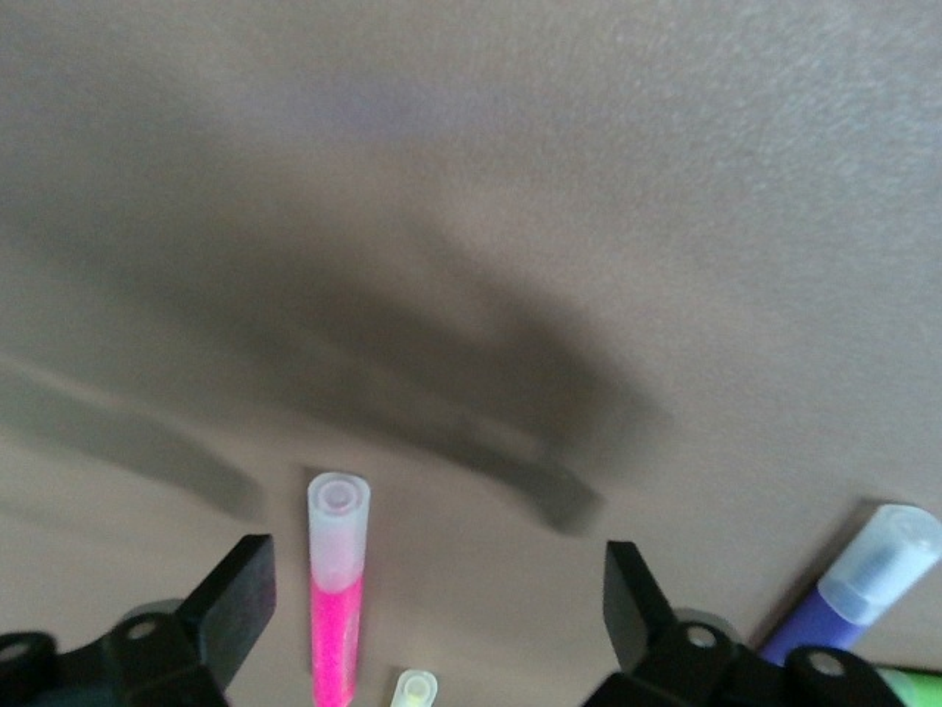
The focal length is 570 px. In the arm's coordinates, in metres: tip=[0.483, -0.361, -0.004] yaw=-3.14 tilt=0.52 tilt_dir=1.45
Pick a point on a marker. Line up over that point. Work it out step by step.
Marker: at (898, 545)
Going straight down, the gripper lands at: (441, 557)
Offset right in the image ≈ 0.118 m
Offset up in the image ≈ 0.023 m
Image right, in the arm's axes = (cos(yaw), sin(yaw)) = (cos(-3.14), sin(-3.14)) = (-1.000, -0.002)
Image up, in the arm's axes = (-sin(yaw), cos(yaw)) = (0.002, -1.000)
Move = offset right × image right + offset up × image up = 0.118 × (-1.000, -0.002) + 0.023 × (0.002, -1.000) = (-0.118, -0.023) m
Target = tip + move = (0.483, -0.361) + (-0.118, -0.023) = (0.365, -0.384) m
Length of the move = √((-0.118)² + (-0.023)²) = 0.120 m
Lined up to begin with (within 0.02 m)? 0.120 ≥ 0.02, so no
